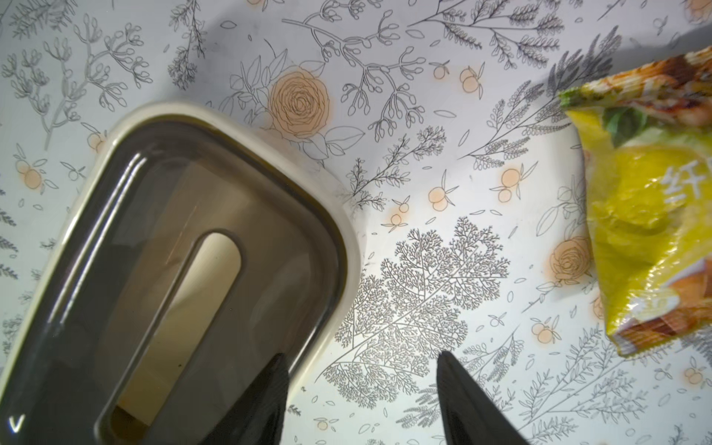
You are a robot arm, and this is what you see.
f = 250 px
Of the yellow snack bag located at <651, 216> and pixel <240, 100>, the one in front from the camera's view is the yellow snack bag located at <651, 216>.
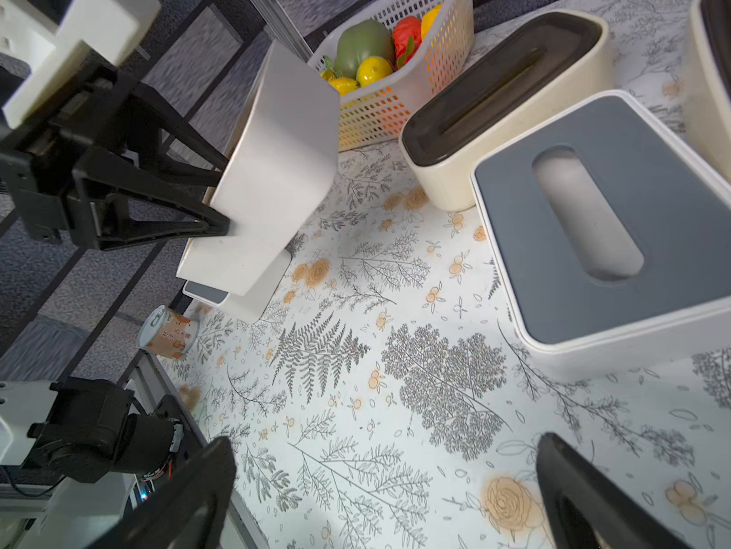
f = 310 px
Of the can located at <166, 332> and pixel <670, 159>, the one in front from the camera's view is pixel <670, 159>.
